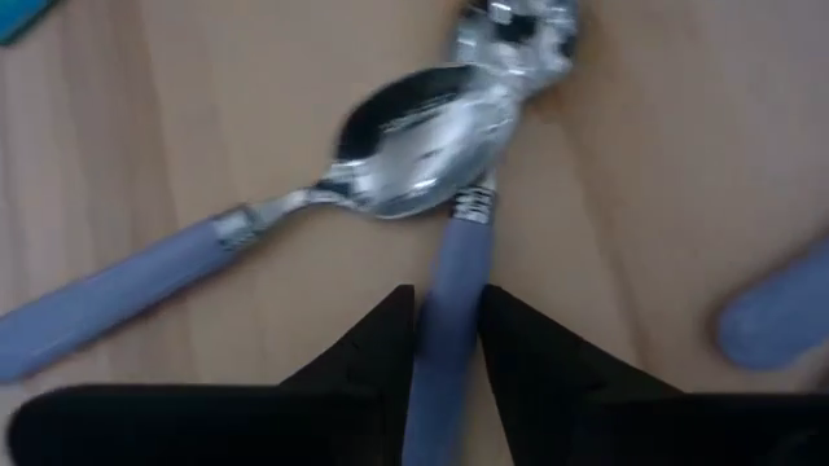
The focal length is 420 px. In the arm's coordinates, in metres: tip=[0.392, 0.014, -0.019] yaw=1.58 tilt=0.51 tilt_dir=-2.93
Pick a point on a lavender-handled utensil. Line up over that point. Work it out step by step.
Lavender-handled utensil: at (447, 325)
Where the gripper would land: (456, 310)
Gap right in the picture: about -0.002 m
Gap up in the picture: about -0.003 m
Picture right, in the arm's axes = (cos(yaw), sin(yaw)) = (cos(1.58), sin(1.58)) = (-0.009, 1.000)
Picture up, in the arm's axes = (-sin(yaw), cos(yaw)) = (-1.000, -0.009)
Move = gap right * picture right + gap up * picture up = -0.002 * (-0.009, 1.000) + (-0.003) * (-1.000, -0.009) = (0.003, -0.002) m
Target = tip + move = (0.392, 0.014) + (0.003, -0.002) = (0.395, 0.012) m
Distance to move = sqrt(0.003^2 + (-0.002)^2) = 0.004 m
Lined up to begin with (within 0.02 m)? 0.004 < 0.02, so yes
